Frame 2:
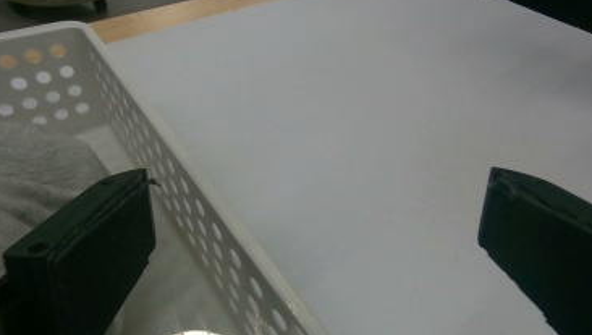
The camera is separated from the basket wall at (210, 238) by 0.164m.
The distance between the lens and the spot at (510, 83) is 0.390m.
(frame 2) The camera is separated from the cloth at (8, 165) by 0.140m.
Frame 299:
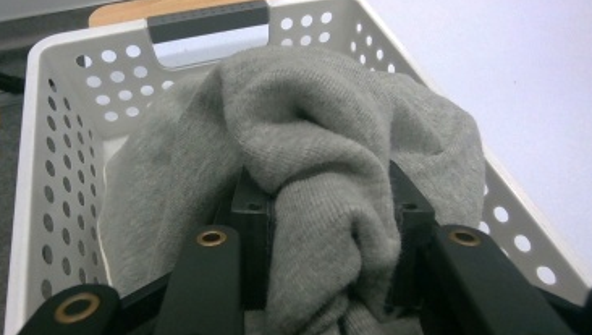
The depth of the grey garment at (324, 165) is 0.078m.
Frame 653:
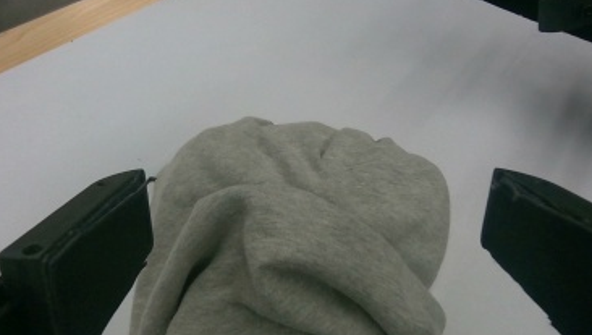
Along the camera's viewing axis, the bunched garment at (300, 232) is 0.120m out.
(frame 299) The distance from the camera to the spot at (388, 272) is 0.076m.
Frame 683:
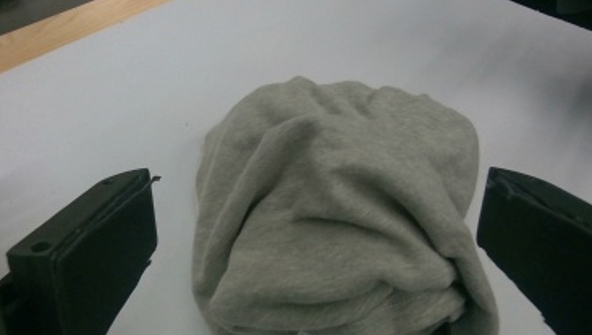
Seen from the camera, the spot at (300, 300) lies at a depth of 0.143m.
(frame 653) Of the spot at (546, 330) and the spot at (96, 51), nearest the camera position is the spot at (546, 330).
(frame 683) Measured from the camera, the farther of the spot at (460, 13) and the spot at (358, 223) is the spot at (460, 13).
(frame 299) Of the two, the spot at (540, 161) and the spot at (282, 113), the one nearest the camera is the spot at (282, 113).
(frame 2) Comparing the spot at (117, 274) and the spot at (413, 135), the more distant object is the spot at (413, 135).
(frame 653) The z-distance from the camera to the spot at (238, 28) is 0.376m.
